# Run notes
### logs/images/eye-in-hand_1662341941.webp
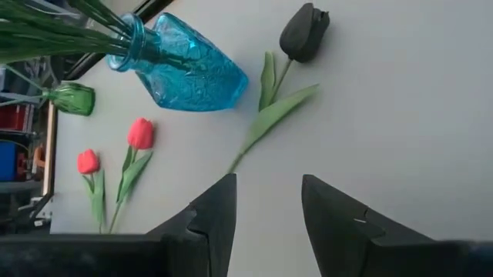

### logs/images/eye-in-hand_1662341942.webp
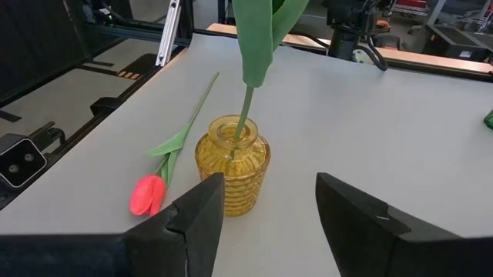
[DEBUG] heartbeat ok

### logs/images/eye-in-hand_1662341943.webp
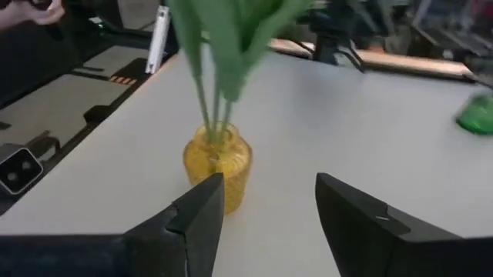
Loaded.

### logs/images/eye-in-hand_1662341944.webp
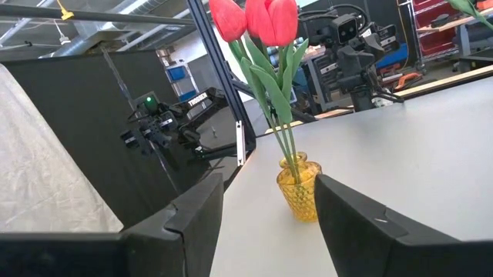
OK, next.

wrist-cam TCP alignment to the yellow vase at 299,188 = right by 6 cm, down by 14 cm
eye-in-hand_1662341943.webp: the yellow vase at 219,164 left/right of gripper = left
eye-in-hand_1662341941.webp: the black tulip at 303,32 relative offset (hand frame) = right by 4 cm, up by 7 cm, forward by 13 cm
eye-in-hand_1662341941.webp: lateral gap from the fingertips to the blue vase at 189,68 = left by 6 cm
